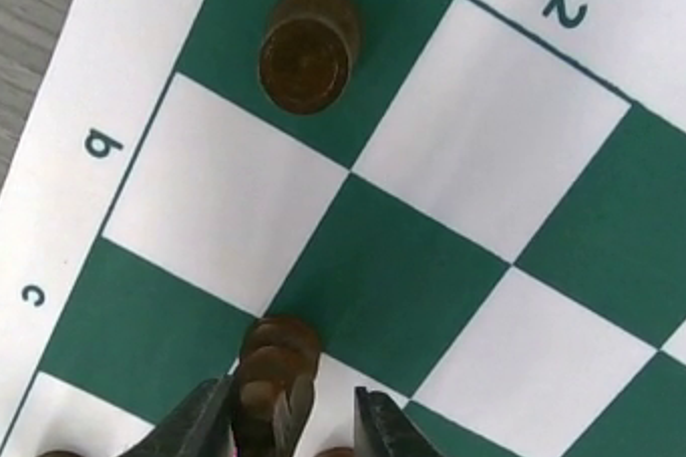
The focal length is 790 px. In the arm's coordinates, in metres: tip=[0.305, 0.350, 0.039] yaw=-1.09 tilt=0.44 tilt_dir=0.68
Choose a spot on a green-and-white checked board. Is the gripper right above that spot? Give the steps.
Green-and-white checked board: pixel (638, 268)
Spot straight below the gripper: (290, 403)
Error right in the image ≈ 0.066 m
Error up in the image ≈ 0.023 m
Image right, in the arm's axes = (cos(yaw), sin(yaw)) = (cos(-1.09), sin(-1.09)) = (0.462, -0.887)
Image up, in the arm's axes = (-sin(yaw), cos(yaw)) = (0.887, 0.462)
Move = error right × image right + error up × image up = 0.066 × (0.462, -0.887) + 0.023 × (0.887, 0.462) = (0.051, -0.048) m
Goal = tip + move = (0.305, 0.350) + (0.051, -0.048) = (0.356, 0.302) m
Distance to move = √(0.051² + (-0.048)²) = 0.070 m
Lined up (within 0.02 m)? 0.070 ≥ 0.02, so no
